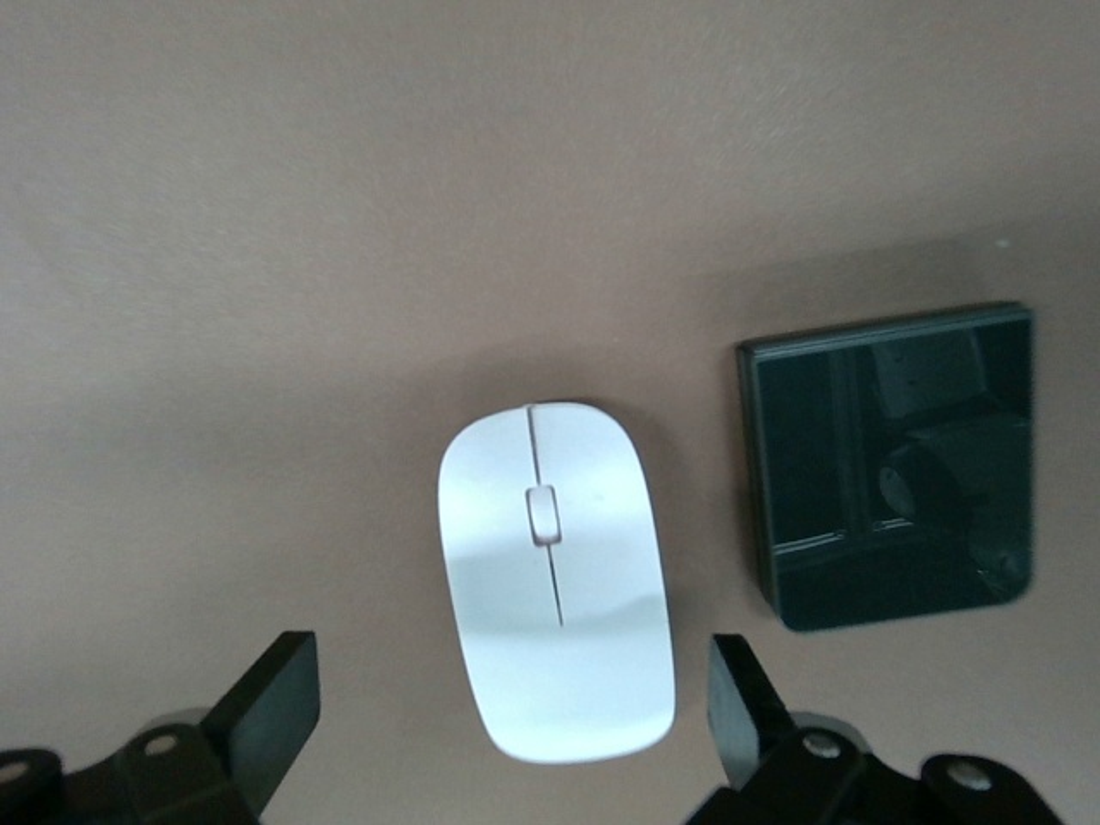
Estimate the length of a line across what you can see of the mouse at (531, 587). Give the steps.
Actual size ≈ 5.6 cm
Edges: (452, 600), (661, 566)
Size in the image = √((661 - 452)² + (600 - 566)²) = 212 px
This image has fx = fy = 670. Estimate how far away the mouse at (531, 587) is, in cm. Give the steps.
Distance from the camera = focal length · actual size / size in the image = 670 · 5.6 / 212 = 17.7 cm
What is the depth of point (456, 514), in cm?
17.4
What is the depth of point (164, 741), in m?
0.104
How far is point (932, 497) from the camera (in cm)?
17.6
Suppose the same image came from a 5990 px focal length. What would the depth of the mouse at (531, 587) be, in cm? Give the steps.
Distance from the camera = focal length · actual size / size in the image = 5990 · 5.6 / 212 = 158.2 cm
